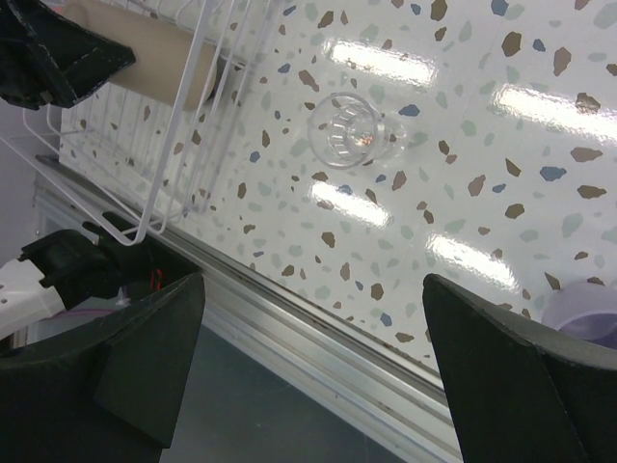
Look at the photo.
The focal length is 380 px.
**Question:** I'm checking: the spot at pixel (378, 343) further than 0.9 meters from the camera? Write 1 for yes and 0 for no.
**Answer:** 0

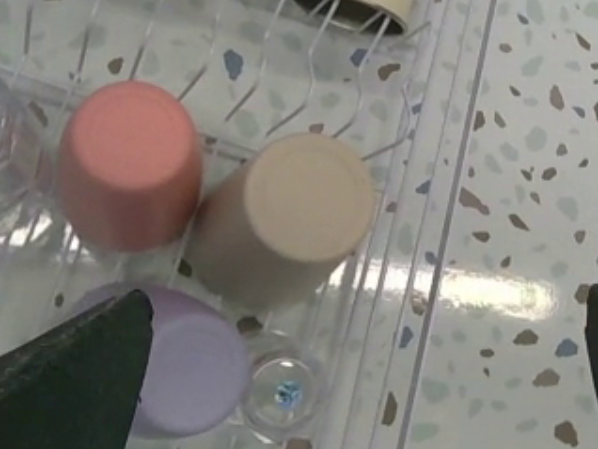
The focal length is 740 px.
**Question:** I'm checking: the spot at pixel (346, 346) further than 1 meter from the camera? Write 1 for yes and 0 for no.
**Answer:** 0

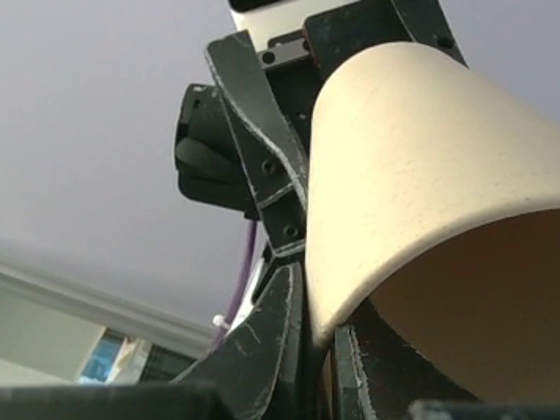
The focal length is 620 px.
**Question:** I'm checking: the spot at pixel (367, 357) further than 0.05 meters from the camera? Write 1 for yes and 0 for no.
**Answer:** 1

